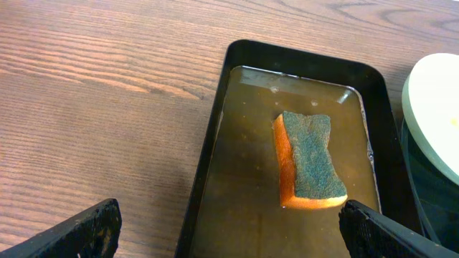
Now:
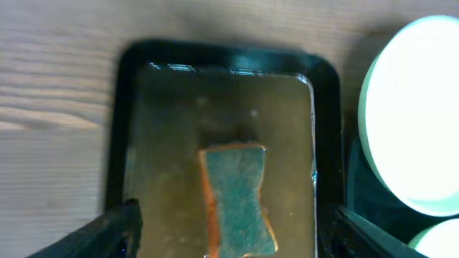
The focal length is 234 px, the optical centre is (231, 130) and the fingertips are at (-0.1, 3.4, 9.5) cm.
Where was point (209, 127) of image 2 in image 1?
[281, 108]
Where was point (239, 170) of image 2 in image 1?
[310, 128]
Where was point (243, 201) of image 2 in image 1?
[314, 152]
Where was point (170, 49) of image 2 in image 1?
[260, 53]
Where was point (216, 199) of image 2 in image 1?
[292, 144]
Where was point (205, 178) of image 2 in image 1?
[282, 132]
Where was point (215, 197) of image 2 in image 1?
[292, 143]
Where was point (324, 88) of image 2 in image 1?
[372, 87]
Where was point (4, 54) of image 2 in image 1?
[145, 51]
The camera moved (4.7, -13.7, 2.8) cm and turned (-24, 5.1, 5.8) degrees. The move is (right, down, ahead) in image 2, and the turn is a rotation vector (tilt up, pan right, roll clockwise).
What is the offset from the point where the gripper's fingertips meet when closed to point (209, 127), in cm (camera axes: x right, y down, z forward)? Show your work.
Match in image 1: (281, 108)
Lens distortion: small
With the camera's turn undone = (281, 108) rotated by (24, -5.1, -5.8) degrees = (257, -5)
Shift in y = -5 - 127 = -132 px
Pixels from centre = -5 - 130 = -135 px
Depth = (focal length * move down - pixels from centre * move ahead) / shift = (234 * (-13.7) - (-135) * 2.8) / (-132) = (-3205.8 - (-378)) / (-132) = -2827.8 / (-132) = 21.4 cm
Right of the camera = (x - centre x) * depth / focal length = (209 - 231) * 21.4 / 234 = -2.0 cm
Down from the camera = (y - centre y) * depth / focal length = (127 - 130) * 21.4 / 234 = -0.3 cm
Offset = (right, down, depth) - fingertips = (-2.0, -0.3, 21.4) - (-0.1, 3.4, 9.5) = (-1.9, -3.7, 11.9) cm
Would closing now pinch that exact spot? no
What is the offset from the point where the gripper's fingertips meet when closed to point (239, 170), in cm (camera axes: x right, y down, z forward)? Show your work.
Match in image 1: (310, 128)
Lens distortion: small
With the camera's turn undone = (310, 128) rotated by (24, -5.1, -5.8) degrees = (288, 17)
Shift in y = 17 - 170 = -153 px
Pixels from centre = 17 - 130 = -113 px
Depth = (focal length * move down - pixels from centre * move ahead) / shift = (234 * (-13.7) - (-113) * 2.8) / (-153) = (-3205.8 - (-316.4)) / (-153) = -2889.4 / (-153) = 18.9 cm
Right of the camera = (x - centre x) * depth / focal length = (239 - 231) * 18.9 / 234 = 0.6 cm
Down from the camera = (y - centre y) * depth / focal length = (170 - 130) * 18.9 / 234 = 3.2 cm
Offset = (right, down, depth) - fingertips = (0.6, 3.2, 18.9) - (-0.1, 3.4, 9.5) = (0.7, -0.2, 9.4) cm
Would closing now pinch that exact spot? no
